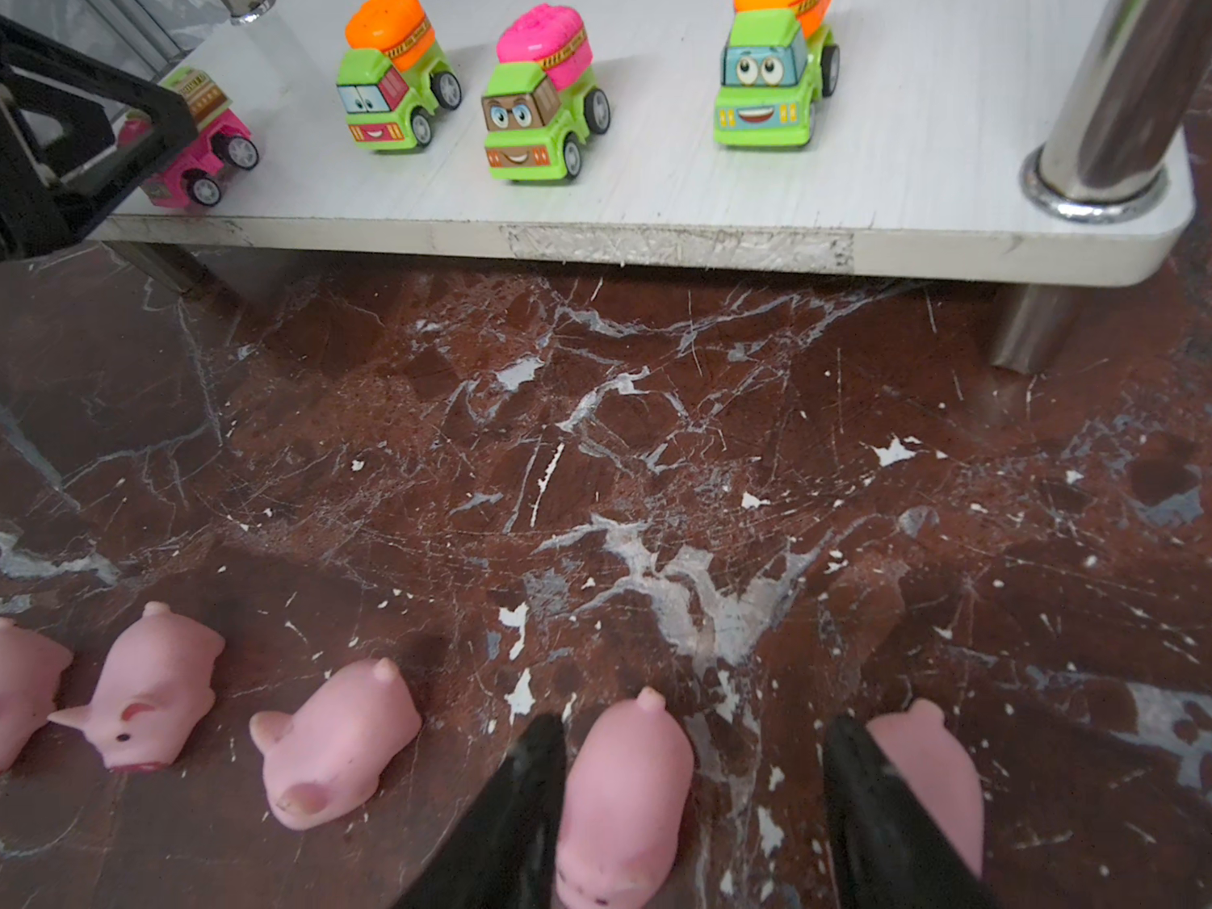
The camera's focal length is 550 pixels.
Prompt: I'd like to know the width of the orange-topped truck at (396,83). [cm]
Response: 4.3 centimetres

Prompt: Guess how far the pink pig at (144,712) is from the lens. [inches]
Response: 7.0 inches

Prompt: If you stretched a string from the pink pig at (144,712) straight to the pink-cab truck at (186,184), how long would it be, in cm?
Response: 19.7 centimetres

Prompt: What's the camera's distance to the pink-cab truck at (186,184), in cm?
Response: 23.5 centimetres

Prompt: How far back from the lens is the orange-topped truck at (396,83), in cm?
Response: 20.6 centimetres

